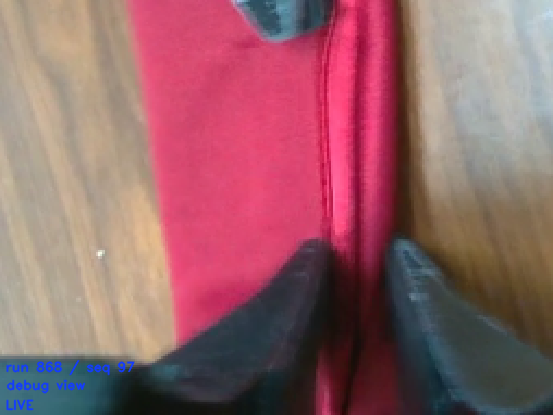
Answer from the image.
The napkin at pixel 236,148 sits 17cm from the camera.
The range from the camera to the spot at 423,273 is 12cm.
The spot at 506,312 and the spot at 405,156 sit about 4cm from each other.
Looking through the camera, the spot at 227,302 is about 18cm away.
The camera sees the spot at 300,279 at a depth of 12cm.
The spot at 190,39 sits 17cm from the camera.
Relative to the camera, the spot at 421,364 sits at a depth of 8cm.
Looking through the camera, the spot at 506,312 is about 13cm away.
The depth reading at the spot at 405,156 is 14cm.
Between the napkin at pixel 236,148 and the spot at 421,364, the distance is 9cm.
